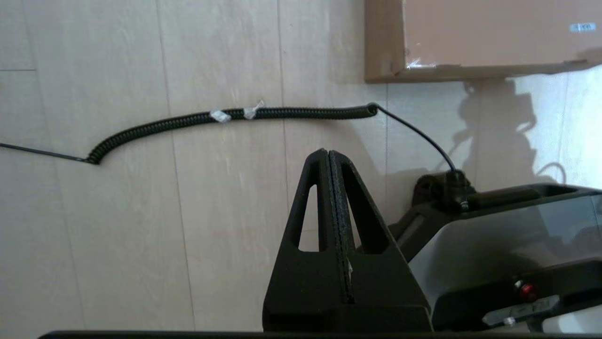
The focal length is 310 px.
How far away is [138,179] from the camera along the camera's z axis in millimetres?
546

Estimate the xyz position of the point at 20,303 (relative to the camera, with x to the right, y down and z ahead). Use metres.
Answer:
(-0.506, 0.234, 0.550)

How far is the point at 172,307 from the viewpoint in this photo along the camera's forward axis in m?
0.597

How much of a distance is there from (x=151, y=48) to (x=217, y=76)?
11.6 centimetres

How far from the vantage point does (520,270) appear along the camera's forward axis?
399 mm

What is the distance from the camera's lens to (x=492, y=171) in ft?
2.146

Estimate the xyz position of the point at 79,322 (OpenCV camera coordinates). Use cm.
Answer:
(-42.0, 28.1, 57.4)

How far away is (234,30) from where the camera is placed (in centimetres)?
53.3

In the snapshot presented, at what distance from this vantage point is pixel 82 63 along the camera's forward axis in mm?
497

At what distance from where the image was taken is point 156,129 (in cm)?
52.4

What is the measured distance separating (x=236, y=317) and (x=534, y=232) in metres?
0.536

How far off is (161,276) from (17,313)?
0.255m

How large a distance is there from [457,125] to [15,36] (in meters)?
0.790

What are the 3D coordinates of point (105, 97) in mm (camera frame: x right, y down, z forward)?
(-329, -130, 512)

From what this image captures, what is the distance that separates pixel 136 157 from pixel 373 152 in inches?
17.42

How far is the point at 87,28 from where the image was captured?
19.28 inches

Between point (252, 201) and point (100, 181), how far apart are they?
0.268m

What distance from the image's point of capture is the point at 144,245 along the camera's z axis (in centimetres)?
56.8
